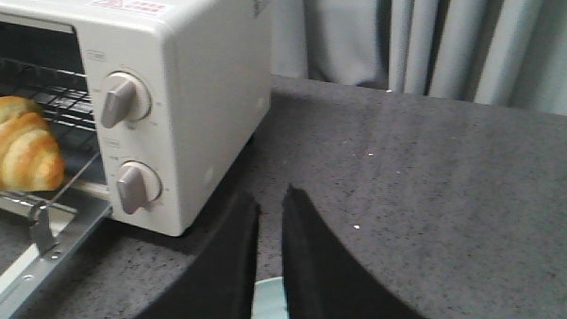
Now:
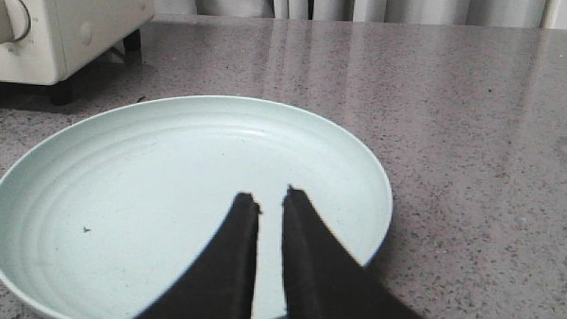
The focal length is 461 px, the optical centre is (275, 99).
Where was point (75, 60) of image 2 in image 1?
[198, 208]
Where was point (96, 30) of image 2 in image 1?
[218, 167]
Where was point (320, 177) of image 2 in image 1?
out of view
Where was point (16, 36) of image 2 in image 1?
[149, 199]
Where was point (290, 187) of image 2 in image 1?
out of view
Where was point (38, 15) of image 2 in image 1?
[170, 187]
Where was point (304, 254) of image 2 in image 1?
on the gripper
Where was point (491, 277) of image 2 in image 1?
out of view
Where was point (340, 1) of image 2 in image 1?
[464, 77]
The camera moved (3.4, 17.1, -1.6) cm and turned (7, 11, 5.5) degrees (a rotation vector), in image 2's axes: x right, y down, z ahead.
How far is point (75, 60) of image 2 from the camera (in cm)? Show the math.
Match in image 1: (198, 208)
Lens distortion: small
Corrected for the turn = (198, 208) rotated by (-7, -11, -5.5) degrees = (113, 289)
Disparity in y = 289 - 60 = 229 px
Pixels from centre = 289 - 99 = 190 px
Depth = (focal length × move down - pixels from centre × move ahead) / disparity = (461 × 17.1 - 190 × (-1.6)) / 229 = (7883.1 - (-304)) / 229 = 8187.1 / 229 = 35.8 cm
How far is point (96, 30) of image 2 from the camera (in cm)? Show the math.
Match in image 1: (218, 167)
Lens distortion: small
Corrected for the turn = (218, 167) rotated by (-7, -11, -5.5) degrees = (132, 240)
Disparity in y = 240 - 30 = 210 px
Pixels from centre = 240 - 99 = 141 px
Depth = (focal length × move down - pixels from centre × move ahead) / disparity = (461 × 17.1 - 141 × (-1.6)) / 210 = (7883.1 - (-225.6)) / 210 = 8108.7 / 210 = 38.6 cm
